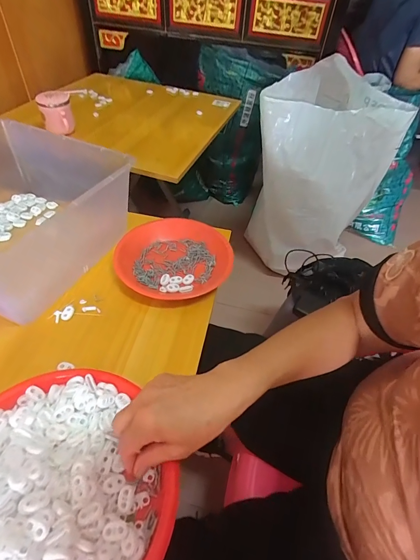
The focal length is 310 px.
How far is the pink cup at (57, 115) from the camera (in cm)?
81.3
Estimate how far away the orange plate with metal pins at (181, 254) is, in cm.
54.6
